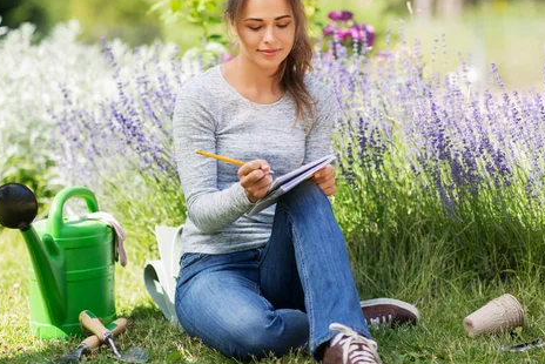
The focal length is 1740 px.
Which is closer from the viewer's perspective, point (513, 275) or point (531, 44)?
point (513, 275)

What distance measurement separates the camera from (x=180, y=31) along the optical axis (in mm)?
25265

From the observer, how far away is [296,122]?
17.9 ft

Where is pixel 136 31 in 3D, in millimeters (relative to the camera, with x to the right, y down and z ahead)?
(-2716, -3022, 34909)

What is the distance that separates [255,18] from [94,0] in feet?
114

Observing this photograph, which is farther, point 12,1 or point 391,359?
point 12,1

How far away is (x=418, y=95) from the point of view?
21.7 ft

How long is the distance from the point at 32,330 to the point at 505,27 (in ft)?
76.4

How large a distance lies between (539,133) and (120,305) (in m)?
1.70

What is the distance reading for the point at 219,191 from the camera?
505 centimetres

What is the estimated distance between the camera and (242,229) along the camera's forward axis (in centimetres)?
546

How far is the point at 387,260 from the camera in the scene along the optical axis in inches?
259

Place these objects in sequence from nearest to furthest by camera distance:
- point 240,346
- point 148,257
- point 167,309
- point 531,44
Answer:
point 240,346
point 167,309
point 148,257
point 531,44

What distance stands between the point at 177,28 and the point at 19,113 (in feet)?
54.3

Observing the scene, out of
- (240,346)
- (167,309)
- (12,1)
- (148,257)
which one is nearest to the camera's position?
(240,346)

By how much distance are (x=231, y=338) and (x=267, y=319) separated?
12cm

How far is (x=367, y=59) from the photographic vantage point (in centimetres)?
747

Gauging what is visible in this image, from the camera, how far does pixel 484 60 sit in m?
22.0

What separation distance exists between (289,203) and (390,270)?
1.60 meters

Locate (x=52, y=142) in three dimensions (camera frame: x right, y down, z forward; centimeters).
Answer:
(-116, -21, 922)

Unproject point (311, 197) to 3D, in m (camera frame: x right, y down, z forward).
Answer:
(0.11, 0.05, 5.03)

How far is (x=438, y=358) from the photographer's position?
207 inches
